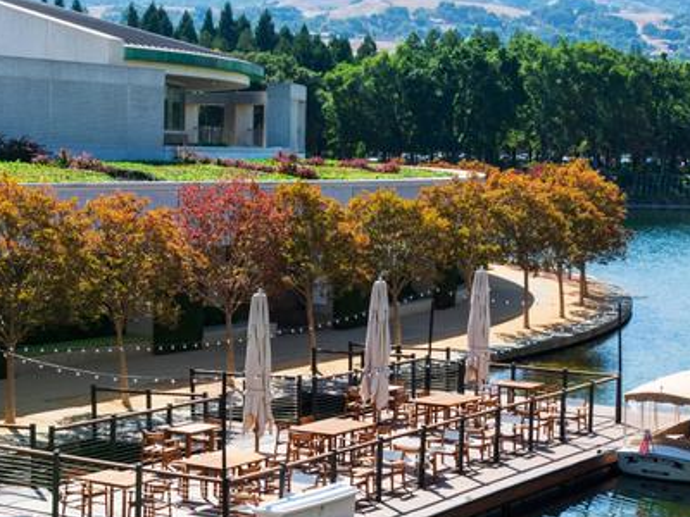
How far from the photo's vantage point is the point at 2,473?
28.3 meters

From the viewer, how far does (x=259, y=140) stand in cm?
7905

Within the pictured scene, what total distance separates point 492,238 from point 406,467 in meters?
26.5

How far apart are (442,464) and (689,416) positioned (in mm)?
8413

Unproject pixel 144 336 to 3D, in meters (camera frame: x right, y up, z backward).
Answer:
(-6.41, -2.50, -46.55)

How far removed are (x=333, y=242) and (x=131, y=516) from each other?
17.5 metres

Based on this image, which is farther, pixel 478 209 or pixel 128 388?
pixel 478 209

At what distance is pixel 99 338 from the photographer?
45583 mm

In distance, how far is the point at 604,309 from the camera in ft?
197

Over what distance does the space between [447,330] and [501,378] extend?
9.96m

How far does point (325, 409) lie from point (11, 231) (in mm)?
8429

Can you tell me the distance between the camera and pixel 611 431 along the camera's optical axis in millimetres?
35142

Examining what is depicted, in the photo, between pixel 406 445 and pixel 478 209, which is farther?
pixel 478 209

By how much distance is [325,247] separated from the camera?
4204 centimetres

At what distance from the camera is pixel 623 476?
110 ft

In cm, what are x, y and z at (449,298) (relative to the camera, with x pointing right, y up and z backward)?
(420, -163, -5860)

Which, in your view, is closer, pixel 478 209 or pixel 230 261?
pixel 230 261

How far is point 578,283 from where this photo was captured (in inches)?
2719

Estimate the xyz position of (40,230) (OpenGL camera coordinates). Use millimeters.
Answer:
(-6928, 648, -33220)

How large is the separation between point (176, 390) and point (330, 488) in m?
13.7

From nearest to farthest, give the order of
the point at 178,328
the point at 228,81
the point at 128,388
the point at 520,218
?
the point at 128,388 → the point at 178,328 → the point at 520,218 → the point at 228,81

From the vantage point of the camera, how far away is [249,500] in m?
26.1

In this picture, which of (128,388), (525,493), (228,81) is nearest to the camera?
(525,493)
